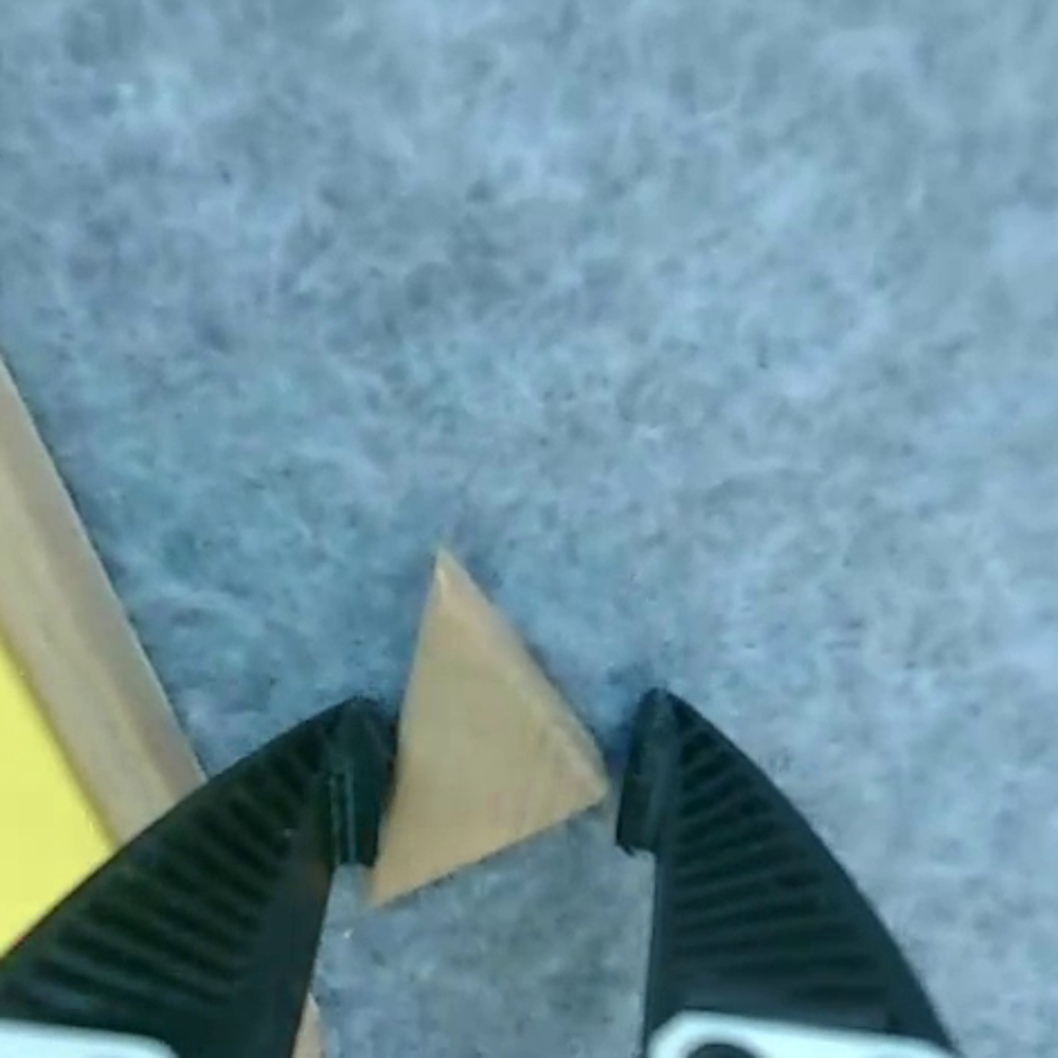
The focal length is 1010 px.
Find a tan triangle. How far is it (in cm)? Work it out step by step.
Location: (480, 739)
Opposite edges: (398, 724), (604, 763)
Apparent span = √((604 − 398)² + (763 − 724)²) = 210 px
True span ≈ 2.5 cm
Distance from the camera = focal length × true span ÷ apparent span = 1010 × 2.5 ÷ 210 = 12.0 cm
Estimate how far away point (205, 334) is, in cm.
10.5
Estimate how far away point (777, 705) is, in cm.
11.8
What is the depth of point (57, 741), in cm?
11.4
